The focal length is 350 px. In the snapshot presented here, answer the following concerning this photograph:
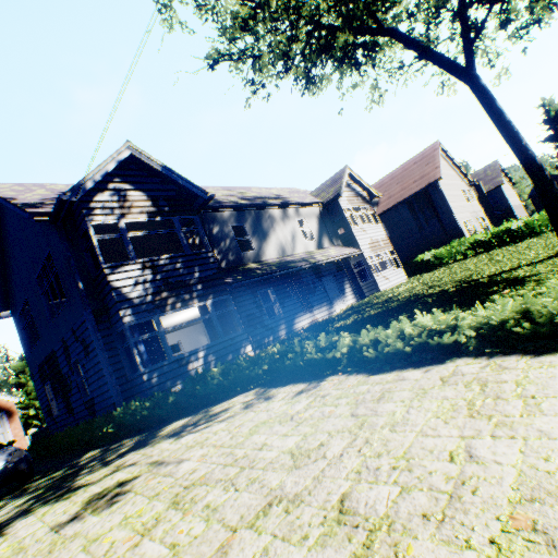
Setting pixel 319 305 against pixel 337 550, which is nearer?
pixel 337 550

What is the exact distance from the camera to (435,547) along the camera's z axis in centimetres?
210

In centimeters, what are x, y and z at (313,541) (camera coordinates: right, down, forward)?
(25, 191, 256)

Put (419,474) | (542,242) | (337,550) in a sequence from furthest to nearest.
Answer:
(542,242) > (419,474) > (337,550)

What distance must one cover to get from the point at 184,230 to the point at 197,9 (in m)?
10.8

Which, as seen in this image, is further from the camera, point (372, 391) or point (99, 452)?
point (99, 452)

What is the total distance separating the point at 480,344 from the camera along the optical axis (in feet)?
17.5

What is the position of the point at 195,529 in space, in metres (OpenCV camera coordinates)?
(-0.77, 2.31, 3.30)

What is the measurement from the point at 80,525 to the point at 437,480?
4187 millimetres

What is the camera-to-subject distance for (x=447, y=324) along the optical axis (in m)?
5.60

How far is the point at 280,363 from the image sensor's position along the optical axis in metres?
8.01

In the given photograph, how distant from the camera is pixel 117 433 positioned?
419 inches

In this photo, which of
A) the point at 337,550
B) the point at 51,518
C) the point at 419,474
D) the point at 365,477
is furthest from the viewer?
the point at 51,518

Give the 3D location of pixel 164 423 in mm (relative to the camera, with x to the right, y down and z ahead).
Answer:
(-2983, 3761, 9307)

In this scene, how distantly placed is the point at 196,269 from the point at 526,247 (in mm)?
16757

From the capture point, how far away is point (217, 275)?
13826 millimetres

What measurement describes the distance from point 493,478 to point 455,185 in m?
36.1

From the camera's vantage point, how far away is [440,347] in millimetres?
5566

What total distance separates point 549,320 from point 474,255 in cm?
2396

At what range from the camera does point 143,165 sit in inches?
530

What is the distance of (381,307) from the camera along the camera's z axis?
1284 centimetres

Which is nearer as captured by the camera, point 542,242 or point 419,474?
point 419,474

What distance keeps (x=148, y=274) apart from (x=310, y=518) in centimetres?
1051
